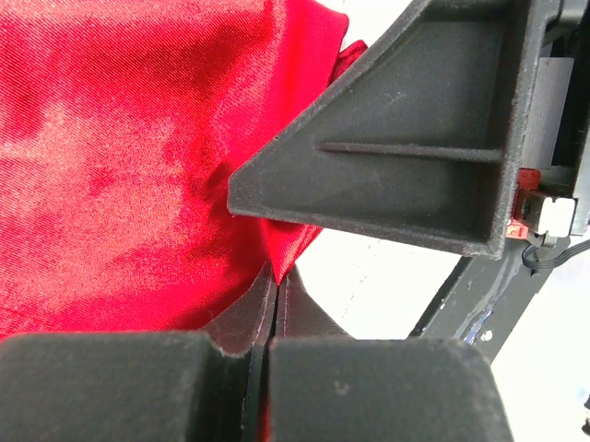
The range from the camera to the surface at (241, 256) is 0.143 meters.
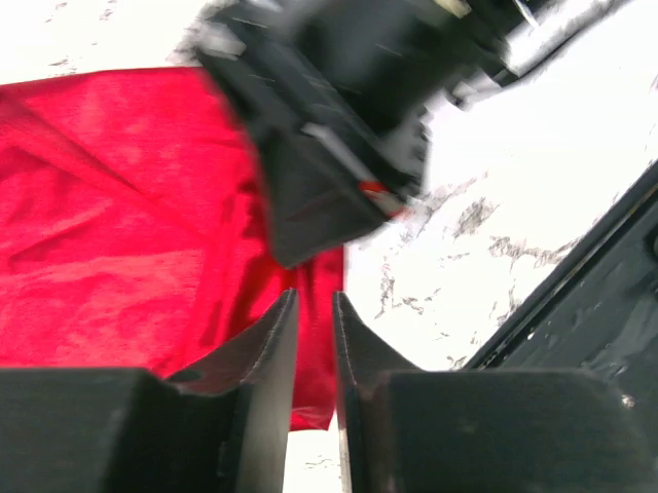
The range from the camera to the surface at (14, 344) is 0.225 meters.
